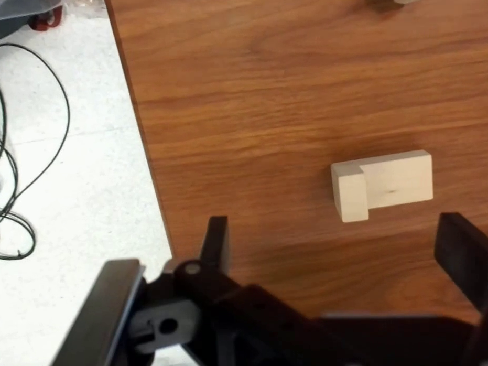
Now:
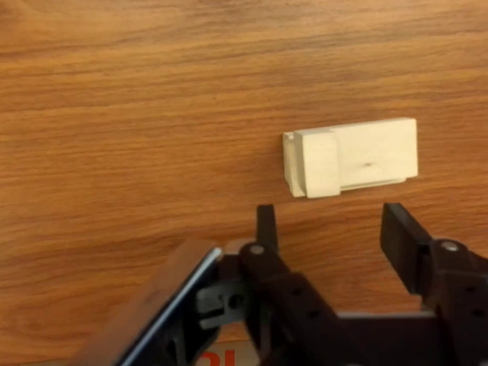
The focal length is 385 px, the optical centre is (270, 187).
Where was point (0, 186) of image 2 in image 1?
[441, 176]
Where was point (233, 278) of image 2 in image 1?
on the gripper
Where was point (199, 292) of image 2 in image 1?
on the gripper
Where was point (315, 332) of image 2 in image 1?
on the gripper
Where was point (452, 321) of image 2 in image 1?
on the gripper
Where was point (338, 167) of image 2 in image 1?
moved
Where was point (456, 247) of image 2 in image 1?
on the gripper
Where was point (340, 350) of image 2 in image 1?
on the gripper
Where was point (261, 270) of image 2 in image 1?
on the gripper
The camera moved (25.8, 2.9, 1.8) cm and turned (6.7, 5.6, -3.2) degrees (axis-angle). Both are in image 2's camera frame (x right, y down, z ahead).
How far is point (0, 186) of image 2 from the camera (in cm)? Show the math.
Match in image 1: (441, 176)
Lens distortion: small
Corrected for the turn = (441, 176) rotated by (-6.7, -5.6, 3.2) degrees = (397, 229)
Parallax in x = 397 - 0 = 397 px
Pixels from centre = 397 - 270 = 127 px
Depth = (focal length * move right - pixels from centre * move ahead) / parallax = (385 * 25.8 - 127 * 1.8) / 397 = (9933 - 228.6) / 397 = 9704.4 / 397 = 24.4 cm
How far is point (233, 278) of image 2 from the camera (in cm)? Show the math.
Match in image 1: it moves with the camera, so can't triangulate
Estimated depth: about 11.3 cm
